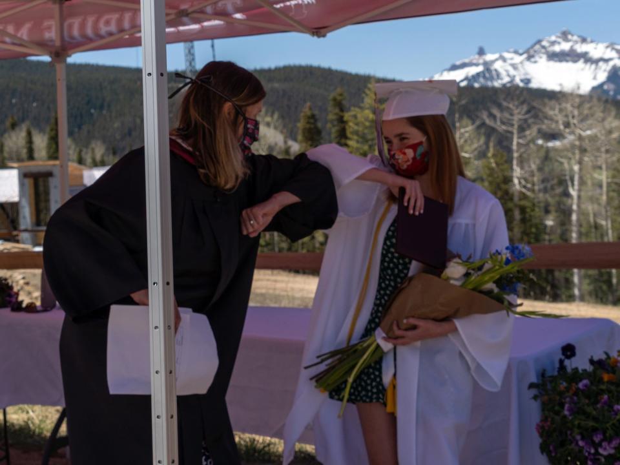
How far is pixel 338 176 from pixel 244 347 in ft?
3.83

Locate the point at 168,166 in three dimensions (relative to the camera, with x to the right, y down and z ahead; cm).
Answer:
(-31, -14, 183)

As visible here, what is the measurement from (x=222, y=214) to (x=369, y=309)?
0.63m

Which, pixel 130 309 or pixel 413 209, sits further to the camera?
pixel 413 209

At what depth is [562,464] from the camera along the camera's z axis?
2.55m

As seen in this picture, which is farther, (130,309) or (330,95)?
(330,95)

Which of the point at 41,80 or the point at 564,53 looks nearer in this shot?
the point at 564,53

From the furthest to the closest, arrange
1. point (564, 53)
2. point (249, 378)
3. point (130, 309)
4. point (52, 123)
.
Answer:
point (52, 123) > point (564, 53) > point (249, 378) > point (130, 309)

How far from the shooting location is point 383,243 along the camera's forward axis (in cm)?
265

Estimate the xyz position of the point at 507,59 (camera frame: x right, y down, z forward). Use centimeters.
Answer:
(460, -403, 1964)

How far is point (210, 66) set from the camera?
230 centimetres

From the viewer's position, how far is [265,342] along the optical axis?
3438mm

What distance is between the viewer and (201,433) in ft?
7.61

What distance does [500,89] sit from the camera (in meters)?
19.1

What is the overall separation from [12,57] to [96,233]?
2.98 meters

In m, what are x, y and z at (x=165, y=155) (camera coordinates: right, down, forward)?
(-0.31, -0.16, 1.81)

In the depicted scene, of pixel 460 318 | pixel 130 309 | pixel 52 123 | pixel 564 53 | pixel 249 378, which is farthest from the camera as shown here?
pixel 52 123

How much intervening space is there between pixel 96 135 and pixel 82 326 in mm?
22999

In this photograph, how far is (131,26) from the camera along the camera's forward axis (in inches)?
170

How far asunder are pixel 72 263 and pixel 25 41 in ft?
8.32

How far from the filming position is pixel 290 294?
14.6 metres

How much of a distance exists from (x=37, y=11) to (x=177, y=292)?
2.61 m

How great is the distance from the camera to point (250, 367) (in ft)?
11.6
